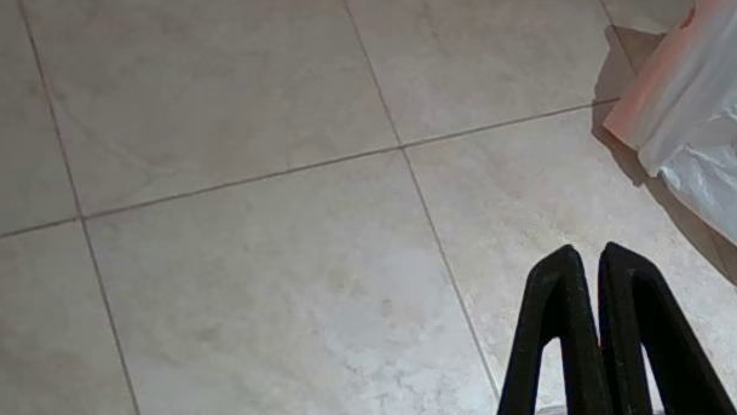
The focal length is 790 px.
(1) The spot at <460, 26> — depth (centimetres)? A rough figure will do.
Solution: 92 cm
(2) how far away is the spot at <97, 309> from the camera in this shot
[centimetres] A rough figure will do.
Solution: 75 cm
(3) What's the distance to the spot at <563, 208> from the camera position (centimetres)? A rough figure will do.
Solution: 83 cm
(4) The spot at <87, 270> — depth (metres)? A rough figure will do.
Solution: 0.76 m
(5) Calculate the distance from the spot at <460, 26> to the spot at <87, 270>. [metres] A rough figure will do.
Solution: 0.47 m
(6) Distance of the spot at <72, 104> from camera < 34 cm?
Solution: nope
